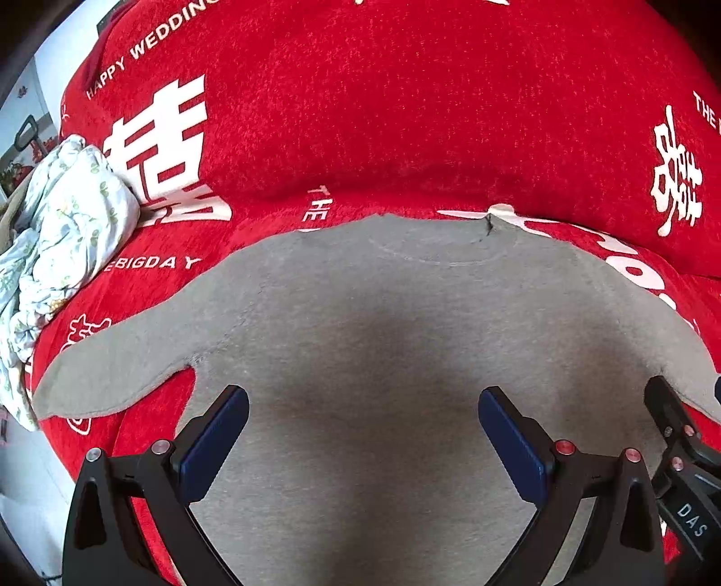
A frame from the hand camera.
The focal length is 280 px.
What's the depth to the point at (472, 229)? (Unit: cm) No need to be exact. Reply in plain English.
In this image, the depth of the point at (472, 229) is roughly 30 centimeters.
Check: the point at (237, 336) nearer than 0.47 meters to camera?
Yes
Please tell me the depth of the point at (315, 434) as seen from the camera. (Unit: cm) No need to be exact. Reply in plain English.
From the lens, the point at (315, 434) is about 17 centimeters away.
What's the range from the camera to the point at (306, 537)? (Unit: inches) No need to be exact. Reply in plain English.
The distance between the lens and the point at (306, 537) is 5 inches.
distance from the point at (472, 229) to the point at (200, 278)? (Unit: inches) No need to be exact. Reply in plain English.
The distance of the point at (472, 229) from the point at (200, 278) is about 13 inches.
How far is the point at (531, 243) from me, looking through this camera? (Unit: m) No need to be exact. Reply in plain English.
The camera sees the point at (531, 243) at a depth of 0.27 meters.
